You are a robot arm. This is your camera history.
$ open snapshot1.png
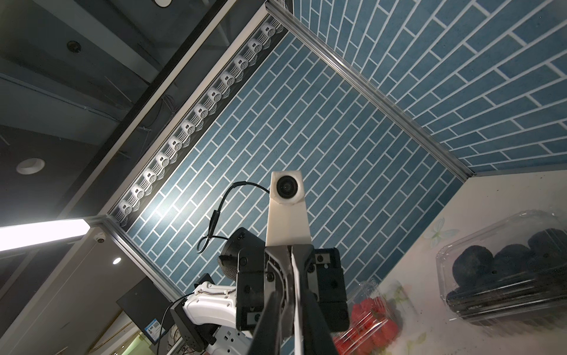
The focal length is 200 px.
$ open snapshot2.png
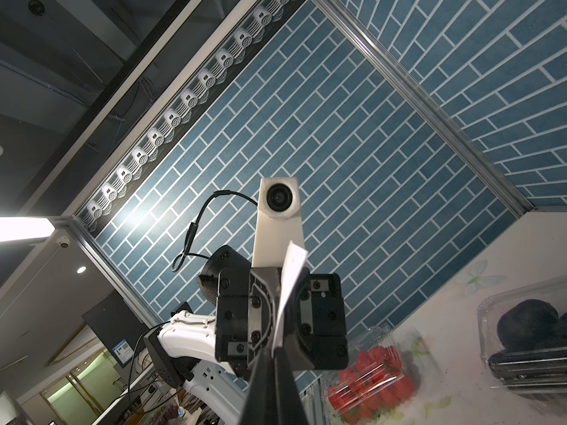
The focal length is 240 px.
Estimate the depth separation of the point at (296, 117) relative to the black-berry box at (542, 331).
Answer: 380 mm
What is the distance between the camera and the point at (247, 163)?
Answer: 733 mm
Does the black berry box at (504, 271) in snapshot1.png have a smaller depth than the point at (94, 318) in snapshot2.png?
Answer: yes
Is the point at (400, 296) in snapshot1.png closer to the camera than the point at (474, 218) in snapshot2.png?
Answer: yes
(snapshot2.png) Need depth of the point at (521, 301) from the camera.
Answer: 397 mm
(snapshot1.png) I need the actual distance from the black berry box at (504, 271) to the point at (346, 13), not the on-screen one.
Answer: 664 mm
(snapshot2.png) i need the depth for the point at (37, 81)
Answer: 1625 mm
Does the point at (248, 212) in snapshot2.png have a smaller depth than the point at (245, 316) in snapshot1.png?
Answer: no
